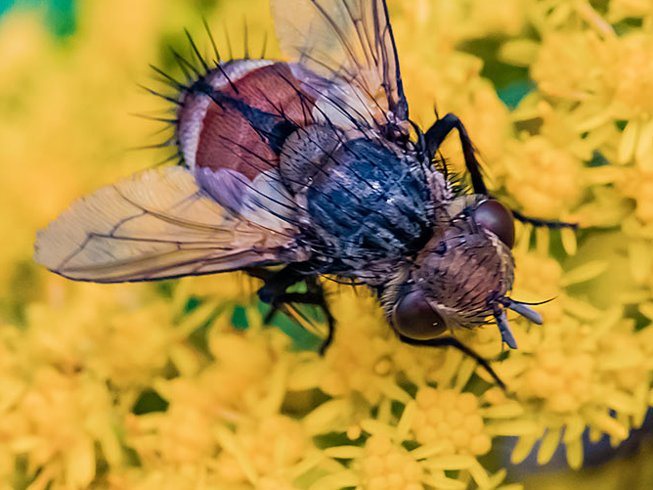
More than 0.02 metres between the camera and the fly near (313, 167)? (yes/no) yes
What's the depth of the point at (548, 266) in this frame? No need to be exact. about 0.04 metres
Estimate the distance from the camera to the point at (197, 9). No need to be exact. about 0.06 metres
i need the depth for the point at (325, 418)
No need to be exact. about 0.04 metres
